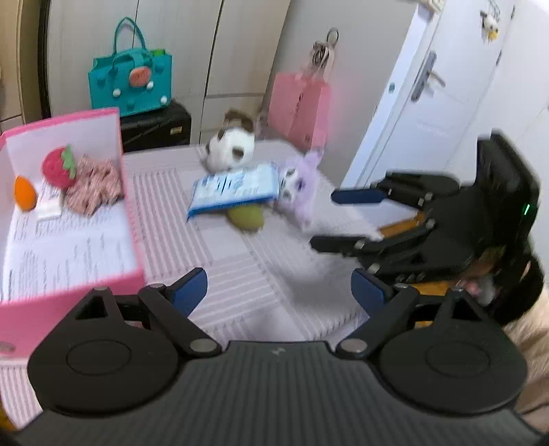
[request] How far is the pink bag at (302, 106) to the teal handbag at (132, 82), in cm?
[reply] 65.6 centimetres
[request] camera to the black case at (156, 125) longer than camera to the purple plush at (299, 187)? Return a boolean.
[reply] True
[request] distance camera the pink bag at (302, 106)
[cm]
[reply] 97.7 centimetres
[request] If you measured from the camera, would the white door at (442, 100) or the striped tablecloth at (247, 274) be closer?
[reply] The striped tablecloth
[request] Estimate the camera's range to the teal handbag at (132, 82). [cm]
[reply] 65.1 centimetres
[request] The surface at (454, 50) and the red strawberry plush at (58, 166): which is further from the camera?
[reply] The surface at (454, 50)
